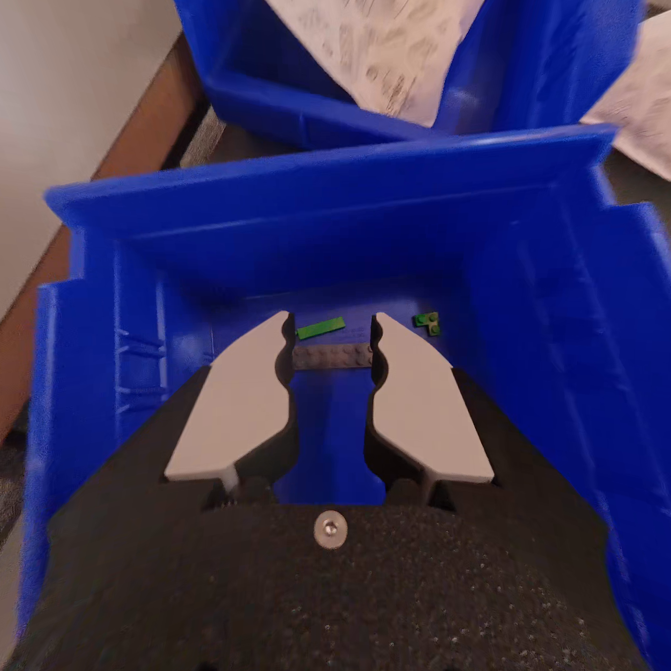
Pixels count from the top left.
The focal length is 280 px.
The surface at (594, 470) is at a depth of 13.0 cm.
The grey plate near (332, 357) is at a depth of 18.4 cm.
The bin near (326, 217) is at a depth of 13.1 cm.
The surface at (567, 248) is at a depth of 12.8 cm.
